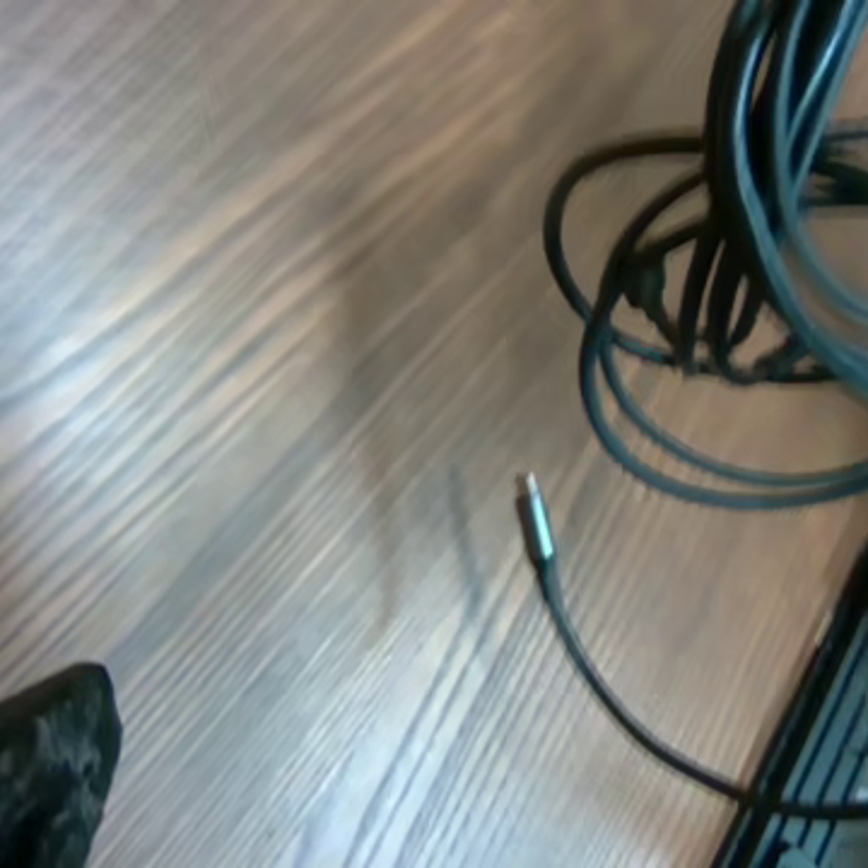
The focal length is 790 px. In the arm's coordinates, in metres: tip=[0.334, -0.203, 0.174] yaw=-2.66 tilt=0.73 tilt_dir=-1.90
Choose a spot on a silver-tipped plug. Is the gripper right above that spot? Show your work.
Silver-tipped plug: at (531, 497)
Spot straight below the gripper: (188, 548)
Error right in the image ~ 0.134 m
Error up in the image ~ 0.014 m
Image right, in the arm's axes = (cos(yaw), sin(yaw)) = (cos(-2.66), sin(-2.66)) = (-0.886, -0.463)
Image up, in the arm's axes = (-sin(yaw), cos(yaw)) = (0.463, -0.886)
Move = error right * image right + error up * image up = 0.134 * (-0.886, -0.463) + 0.014 * (0.463, -0.886) = (-0.112, -0.074) m
Target = tip + move = (0.334, -0.203) + (-0.112, -0.074) = (0.222, -0.277) m
Distance to move = sqrt((-0.112)**2 + (-0.074)**2) = 0.134 m
Lined up (within 0.02 m)? 0.134 >= 0.02, so no
